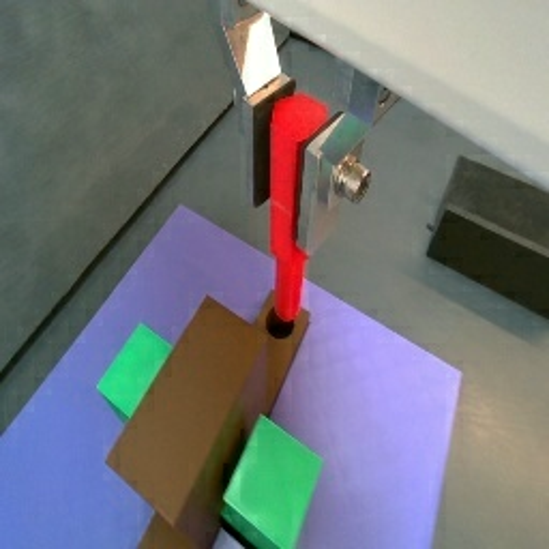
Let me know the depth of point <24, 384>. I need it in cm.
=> About 26.5 centimetres.
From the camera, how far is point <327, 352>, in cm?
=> It's 22.1 centimetres away.
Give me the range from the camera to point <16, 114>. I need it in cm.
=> 27.9 centimetres or so.
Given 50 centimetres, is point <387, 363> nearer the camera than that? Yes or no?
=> Yes.
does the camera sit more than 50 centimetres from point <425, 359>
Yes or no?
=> No.
